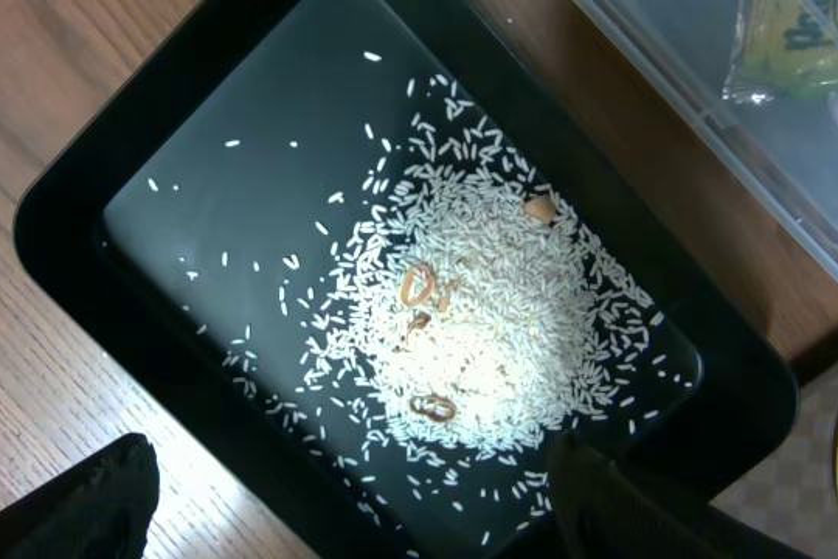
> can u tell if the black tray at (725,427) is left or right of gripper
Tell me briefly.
Right, no doubt.
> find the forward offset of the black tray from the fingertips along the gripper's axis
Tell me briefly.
0.09m ahead.
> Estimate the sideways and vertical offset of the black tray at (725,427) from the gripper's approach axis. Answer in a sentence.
Go 0.16m right and 0.08m down.
